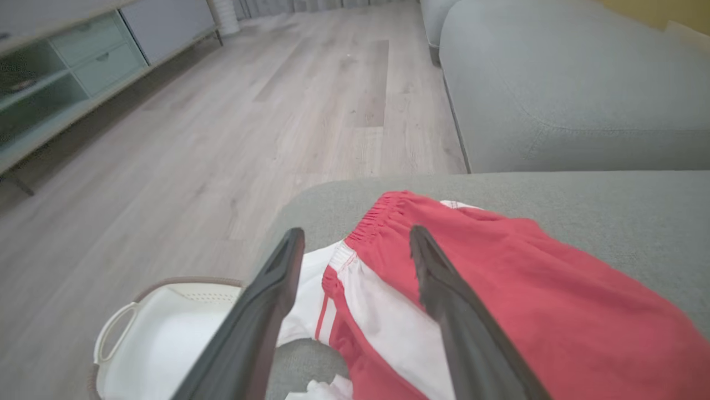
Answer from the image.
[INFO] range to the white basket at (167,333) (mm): 538
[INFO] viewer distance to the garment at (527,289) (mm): 166
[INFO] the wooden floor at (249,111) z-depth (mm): 1388
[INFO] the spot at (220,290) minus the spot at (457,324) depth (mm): 477
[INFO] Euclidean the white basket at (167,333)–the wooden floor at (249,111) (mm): 1154
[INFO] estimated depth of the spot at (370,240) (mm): 187
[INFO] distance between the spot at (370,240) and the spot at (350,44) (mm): 2199
